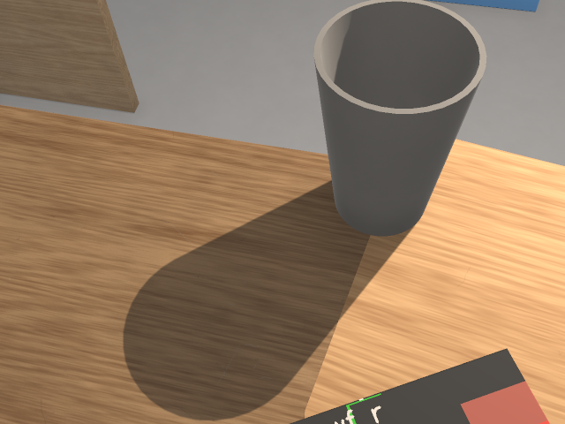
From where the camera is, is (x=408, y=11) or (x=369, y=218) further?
(x=369, y=218)

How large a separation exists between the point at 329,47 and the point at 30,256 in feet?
0.692

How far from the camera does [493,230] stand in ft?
1.220

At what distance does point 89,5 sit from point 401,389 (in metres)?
1.264

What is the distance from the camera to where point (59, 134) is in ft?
1.415

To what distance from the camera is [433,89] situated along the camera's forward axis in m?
0.342

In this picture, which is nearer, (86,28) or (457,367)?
(457,367)

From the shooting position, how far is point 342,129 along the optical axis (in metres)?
0.301

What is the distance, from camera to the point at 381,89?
35.6 cm

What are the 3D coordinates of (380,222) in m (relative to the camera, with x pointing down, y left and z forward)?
(0.006, -0.054, 0.358)

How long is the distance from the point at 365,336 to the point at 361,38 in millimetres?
154

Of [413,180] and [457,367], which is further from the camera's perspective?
[413,180]

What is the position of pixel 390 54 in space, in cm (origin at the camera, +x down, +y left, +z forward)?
(-8.3, -5.7, 33.9)

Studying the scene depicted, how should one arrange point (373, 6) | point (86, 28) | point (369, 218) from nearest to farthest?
1. point (373, 6)
2. point (369, 218)
3. point (86, 28)

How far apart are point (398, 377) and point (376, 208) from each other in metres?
0.089

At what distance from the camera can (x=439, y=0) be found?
178.8 cm

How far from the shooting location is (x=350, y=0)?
71.56 inches

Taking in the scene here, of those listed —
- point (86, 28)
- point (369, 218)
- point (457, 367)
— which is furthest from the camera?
point (86, 28)

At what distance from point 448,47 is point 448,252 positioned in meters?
0.115

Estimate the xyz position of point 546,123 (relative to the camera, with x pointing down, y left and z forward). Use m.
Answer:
(-0.210, -0.624, 1.523)

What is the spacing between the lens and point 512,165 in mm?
398

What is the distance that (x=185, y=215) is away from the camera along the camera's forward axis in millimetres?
389

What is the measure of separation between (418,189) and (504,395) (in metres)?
0.110
